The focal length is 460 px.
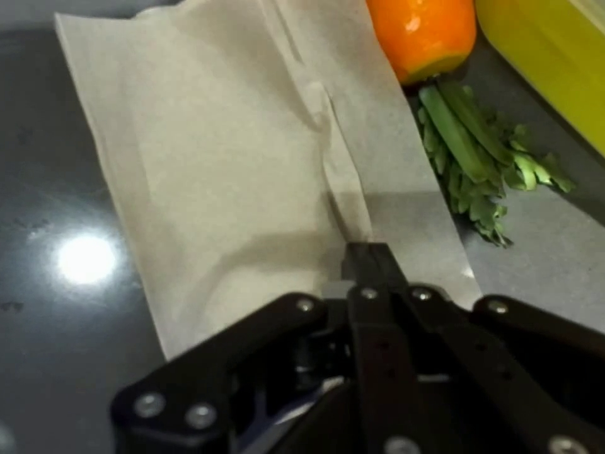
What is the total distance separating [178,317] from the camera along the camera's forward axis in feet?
0.580

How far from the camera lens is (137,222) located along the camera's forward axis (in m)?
0.176

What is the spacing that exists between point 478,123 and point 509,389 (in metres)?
0.116

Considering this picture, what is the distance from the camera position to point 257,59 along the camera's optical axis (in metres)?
0.177

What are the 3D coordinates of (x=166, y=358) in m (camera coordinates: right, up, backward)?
(-0.053, -0.051, -0.178)

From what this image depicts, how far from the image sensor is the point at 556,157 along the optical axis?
0.638 feet

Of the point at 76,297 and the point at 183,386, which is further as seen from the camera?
the point at 76,297

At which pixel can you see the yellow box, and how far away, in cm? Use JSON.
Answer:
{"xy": [583, 94], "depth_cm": 16.9}

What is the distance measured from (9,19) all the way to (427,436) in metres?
0.211

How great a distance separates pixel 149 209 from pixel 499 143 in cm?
13.6

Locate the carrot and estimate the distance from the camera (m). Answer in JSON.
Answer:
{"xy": [422, 34], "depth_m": 0.160}

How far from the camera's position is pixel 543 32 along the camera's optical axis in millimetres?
160

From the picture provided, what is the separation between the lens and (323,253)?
18.2cm

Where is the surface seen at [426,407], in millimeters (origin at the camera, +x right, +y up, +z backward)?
(21, -31, -79)

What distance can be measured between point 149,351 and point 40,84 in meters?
0.116

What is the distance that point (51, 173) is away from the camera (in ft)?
0.596

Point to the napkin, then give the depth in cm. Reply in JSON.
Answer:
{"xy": [224, 144], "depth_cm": 18.0}

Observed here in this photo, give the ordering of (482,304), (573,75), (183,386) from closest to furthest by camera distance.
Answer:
(183,386)
(482,304)
(573,75)

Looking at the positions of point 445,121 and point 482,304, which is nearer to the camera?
point 482,304

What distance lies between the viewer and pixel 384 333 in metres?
0.102
